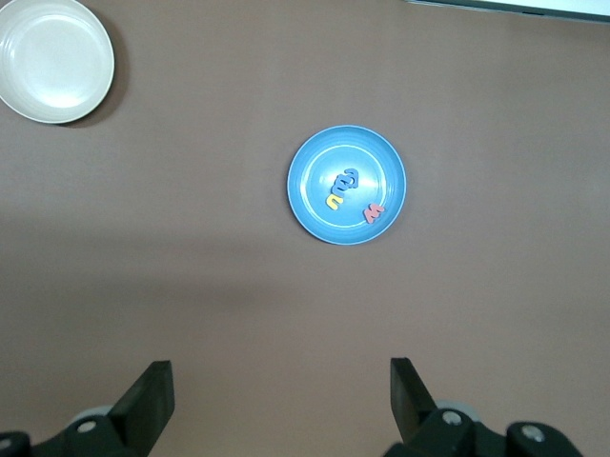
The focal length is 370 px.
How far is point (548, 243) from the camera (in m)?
0.653
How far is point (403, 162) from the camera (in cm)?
63.4
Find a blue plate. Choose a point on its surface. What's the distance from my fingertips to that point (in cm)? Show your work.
Where the fingertips would meet: at (282, 364), depth ~ 16.4 cm
Blue plate: at (346, 175), depth ~ 62.5 cm
Forward = object depth - fingertip depth = 62.5 - 16.4 = 46.1 cm
Right of the fingertips ~ 7.7 cm
Down from the fingertips ~ -15.2 cm
Total distance = sqrt(forward**2 + right**2 + down**2) = sqrt(46.1**2 + 7.7**2 + (-15.2)**2) = 49.1 cm
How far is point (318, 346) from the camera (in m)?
0.653
